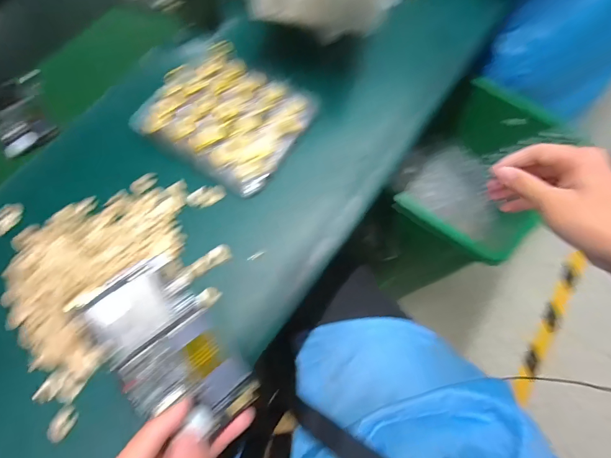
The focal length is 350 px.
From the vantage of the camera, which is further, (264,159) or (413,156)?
(413,156)

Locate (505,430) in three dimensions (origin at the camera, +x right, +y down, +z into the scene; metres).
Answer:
(0.212, 0.215, 0.386)

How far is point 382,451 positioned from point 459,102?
1.896 feet

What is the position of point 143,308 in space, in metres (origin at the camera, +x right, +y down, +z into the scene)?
(-0.110, 0.053, 0.227)

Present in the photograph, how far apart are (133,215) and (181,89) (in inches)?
6.50

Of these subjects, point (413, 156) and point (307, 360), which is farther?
point (413, 156)

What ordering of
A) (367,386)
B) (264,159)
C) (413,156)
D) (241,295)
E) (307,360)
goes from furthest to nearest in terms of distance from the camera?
1. (413,156)
2. (307,360)
3. (367,386)
4. (264,159)
5. (241,295)

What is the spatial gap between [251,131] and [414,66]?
29.9 centimetres

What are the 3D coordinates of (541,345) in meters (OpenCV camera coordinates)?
(0.715, 0.356, 1.106)

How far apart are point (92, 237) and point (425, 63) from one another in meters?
0.52

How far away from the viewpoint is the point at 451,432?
380 mm

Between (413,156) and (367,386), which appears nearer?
(367,386)

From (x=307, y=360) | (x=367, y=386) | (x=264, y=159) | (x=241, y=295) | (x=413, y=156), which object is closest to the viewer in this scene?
(x=241, y=295)

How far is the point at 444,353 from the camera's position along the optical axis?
48.0 cm

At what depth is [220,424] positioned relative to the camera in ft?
0.75

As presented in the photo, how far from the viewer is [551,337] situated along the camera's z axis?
1098mm

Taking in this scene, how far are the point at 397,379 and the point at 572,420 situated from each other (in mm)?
874

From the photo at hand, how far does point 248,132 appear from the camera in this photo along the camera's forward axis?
0.40m

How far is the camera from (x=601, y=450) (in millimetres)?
957

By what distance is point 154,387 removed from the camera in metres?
0.22

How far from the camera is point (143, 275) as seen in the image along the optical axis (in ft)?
0.77

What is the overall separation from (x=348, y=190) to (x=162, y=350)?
274mm

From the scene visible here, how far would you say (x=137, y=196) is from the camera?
1.268 feet
